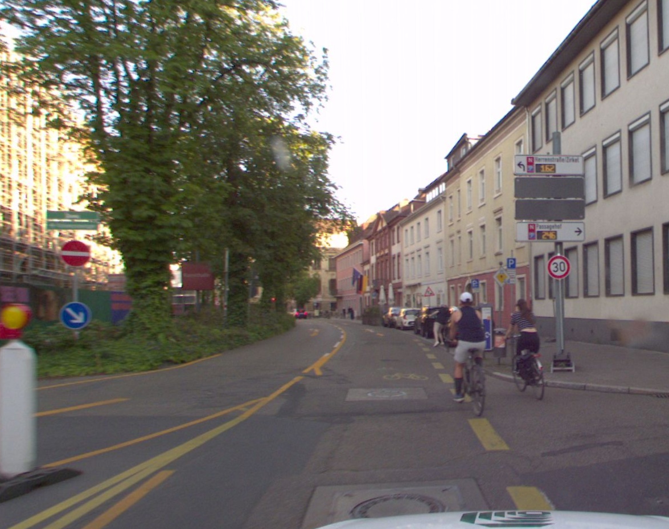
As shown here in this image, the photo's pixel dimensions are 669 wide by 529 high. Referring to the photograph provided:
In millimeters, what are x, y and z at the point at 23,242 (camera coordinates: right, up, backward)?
(-18846, 1186, -43361)

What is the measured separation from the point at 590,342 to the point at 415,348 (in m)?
6.77

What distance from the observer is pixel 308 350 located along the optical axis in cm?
2029

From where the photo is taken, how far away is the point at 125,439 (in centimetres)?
712

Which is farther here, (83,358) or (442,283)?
(442,283)

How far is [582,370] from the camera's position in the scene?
11.7 metres

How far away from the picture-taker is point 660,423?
237 inches

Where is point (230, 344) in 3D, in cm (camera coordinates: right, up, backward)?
(-327, -279, -2097)

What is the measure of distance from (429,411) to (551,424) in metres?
1.93

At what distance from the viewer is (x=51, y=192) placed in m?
57.2

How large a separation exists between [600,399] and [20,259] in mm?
53124

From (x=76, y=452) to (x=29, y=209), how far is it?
45.8 metres

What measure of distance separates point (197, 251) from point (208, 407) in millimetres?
8909

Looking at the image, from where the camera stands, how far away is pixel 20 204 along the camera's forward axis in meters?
52.9

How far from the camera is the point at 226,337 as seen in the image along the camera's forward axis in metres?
21.3

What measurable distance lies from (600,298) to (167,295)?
1364cm

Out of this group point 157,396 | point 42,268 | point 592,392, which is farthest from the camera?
point 42,268

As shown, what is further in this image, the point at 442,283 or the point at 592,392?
the point at 442,283

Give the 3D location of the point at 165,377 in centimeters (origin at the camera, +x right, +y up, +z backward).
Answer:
(-320, -232, -1267)

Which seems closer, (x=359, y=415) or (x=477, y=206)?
(x=359, y=415)

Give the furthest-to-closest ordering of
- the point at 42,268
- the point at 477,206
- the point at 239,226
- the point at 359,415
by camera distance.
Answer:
the point at 42,268 → the point at 477,206 → the point at 239,226 → the point at 359,415

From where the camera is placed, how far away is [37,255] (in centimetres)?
5310

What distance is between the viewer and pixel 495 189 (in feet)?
103
